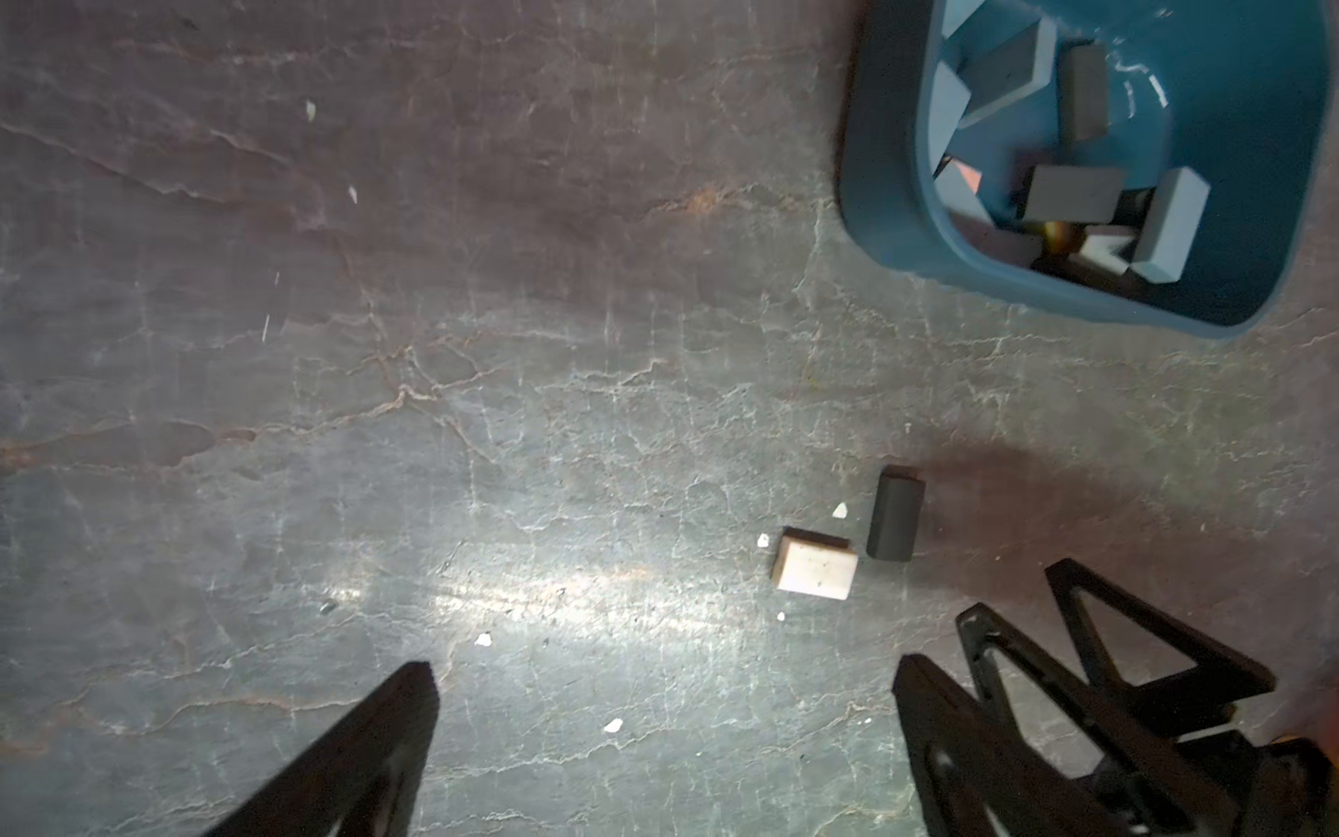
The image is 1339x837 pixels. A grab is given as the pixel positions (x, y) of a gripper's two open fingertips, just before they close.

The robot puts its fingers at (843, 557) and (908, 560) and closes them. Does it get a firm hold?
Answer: No

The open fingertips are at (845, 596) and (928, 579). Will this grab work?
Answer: No

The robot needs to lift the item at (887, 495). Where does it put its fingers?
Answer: [[858, 513], [923, 518]]

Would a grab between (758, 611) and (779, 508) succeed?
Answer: No

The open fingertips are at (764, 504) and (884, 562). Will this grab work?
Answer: No

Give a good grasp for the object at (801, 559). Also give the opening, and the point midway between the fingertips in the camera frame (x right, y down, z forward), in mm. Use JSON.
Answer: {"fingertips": [[799, 608], [823, 520]], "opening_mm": 47, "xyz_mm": [80, 76, 257]}

